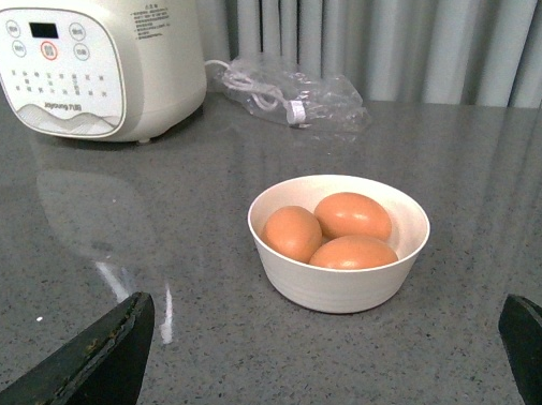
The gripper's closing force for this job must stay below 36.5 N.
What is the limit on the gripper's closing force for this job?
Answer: 36.5 N
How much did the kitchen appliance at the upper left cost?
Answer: Can't tell from the photo
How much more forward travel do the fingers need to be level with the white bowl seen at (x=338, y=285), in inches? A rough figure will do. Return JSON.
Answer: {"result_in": 5}
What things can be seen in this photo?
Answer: Eggs, bowl, kitchen appliance, plastic bag, cord, countertop, curtain, gripper fingers
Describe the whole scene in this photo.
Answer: A white bowl holding brown eggs sits on a dark grey speckled countertop. Behind it to the left is a white kitchen appliance with a control panel, next to a clear plastic bag with a white cord. Dark gripper fingers show at the lower left and right edges, and pale curtain-like folds fill the background.
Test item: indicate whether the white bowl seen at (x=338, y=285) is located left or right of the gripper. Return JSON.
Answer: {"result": "right"}
